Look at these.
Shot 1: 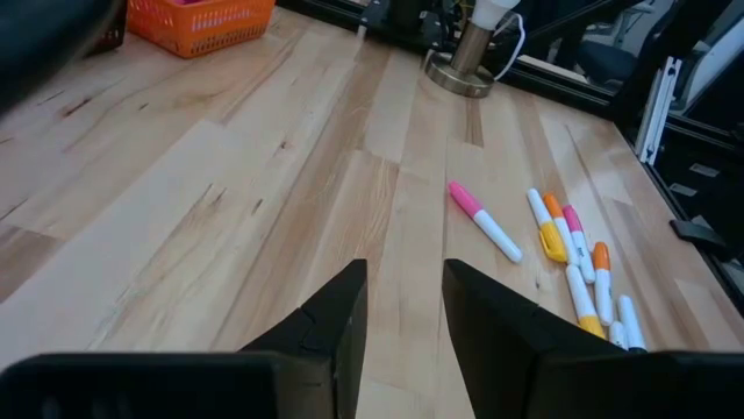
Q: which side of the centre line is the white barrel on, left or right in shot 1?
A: right
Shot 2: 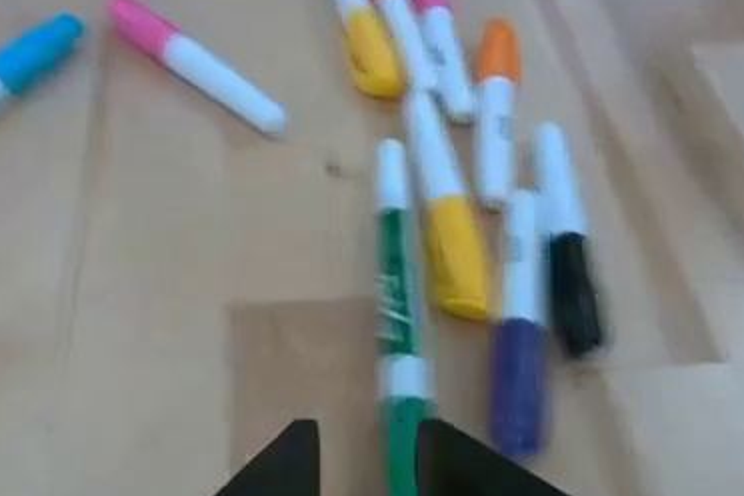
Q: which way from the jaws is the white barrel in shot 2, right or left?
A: left
